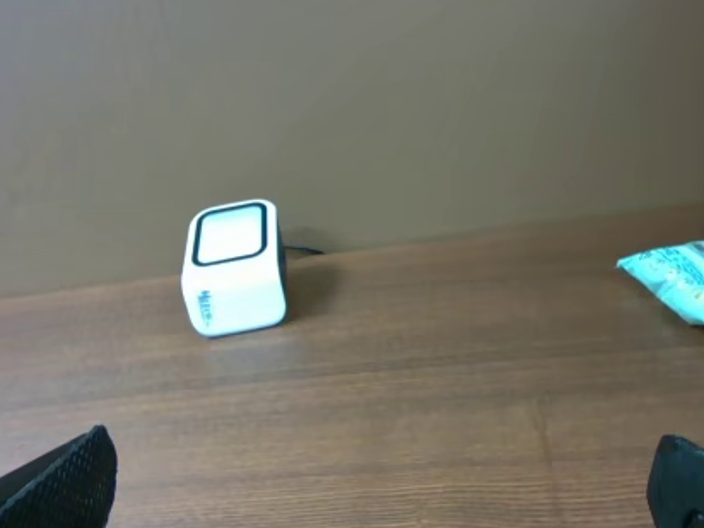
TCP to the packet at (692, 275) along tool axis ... 0.305 m
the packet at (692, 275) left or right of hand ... right
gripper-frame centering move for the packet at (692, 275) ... right: 0.233 m; down: 0.115 m
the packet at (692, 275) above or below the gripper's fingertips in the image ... above
